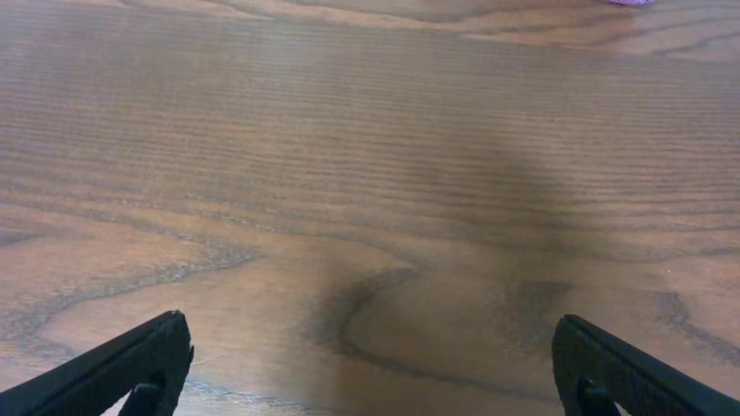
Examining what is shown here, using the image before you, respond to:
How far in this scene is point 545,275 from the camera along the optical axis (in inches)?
7.54

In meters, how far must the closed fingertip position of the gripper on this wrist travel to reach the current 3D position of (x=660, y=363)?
0.061

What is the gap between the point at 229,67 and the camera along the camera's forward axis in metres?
0.247

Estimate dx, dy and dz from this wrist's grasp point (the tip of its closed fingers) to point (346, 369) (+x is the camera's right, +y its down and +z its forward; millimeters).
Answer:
(-9, 38, 72)

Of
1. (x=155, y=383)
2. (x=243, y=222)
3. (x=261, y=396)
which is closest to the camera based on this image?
(x=155, y=383)

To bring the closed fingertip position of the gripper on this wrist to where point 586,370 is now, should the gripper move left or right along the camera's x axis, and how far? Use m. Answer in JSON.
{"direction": "right", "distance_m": 0.048}

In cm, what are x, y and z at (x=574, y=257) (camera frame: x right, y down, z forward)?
(10.9, 2.7, 19.7)

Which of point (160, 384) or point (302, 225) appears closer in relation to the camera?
point (160, 384)

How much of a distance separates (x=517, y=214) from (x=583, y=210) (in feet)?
0.127

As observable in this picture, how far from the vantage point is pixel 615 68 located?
26.4 centimetres

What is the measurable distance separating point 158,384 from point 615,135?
0.884 feet

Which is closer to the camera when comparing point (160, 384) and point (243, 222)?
point (160, 384)

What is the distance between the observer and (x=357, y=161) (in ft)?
0.715

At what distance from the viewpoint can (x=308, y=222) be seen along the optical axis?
0.653 feet

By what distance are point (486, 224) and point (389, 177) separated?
59 mm

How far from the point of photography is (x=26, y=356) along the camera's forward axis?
6.41 inches

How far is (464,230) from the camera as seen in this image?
0.660 feet

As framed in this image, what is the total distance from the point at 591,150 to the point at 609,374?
19.4 cm

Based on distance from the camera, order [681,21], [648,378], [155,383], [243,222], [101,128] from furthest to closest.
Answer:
1. [681,21]
2. [101,128]
3. [243,222]
4. [155,383]
5. [648,378]

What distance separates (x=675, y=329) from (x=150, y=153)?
0.291 metres

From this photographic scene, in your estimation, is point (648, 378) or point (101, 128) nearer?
point (648, 378)

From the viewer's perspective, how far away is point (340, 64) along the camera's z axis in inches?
9.94

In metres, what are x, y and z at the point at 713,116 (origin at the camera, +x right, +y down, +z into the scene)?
(0.231, -0.060, 0.247)

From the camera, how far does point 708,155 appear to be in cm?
23.3

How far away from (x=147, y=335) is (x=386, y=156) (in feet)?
0.534

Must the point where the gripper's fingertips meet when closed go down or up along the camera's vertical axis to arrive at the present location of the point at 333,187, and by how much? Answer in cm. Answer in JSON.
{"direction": "up", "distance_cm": 4.5}

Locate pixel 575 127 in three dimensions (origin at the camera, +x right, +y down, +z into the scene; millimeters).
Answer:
(133, -50, 238)
